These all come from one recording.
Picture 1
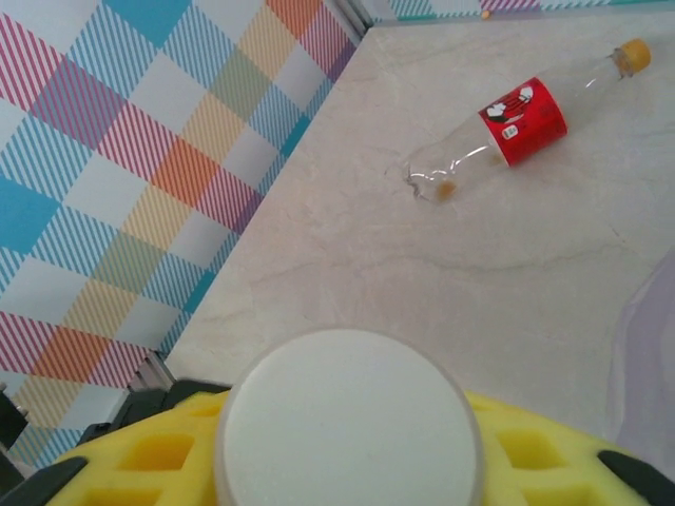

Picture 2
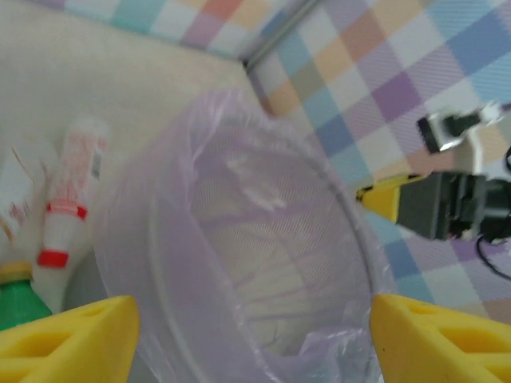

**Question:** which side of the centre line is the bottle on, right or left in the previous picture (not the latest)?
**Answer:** right

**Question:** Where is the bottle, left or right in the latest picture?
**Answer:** left

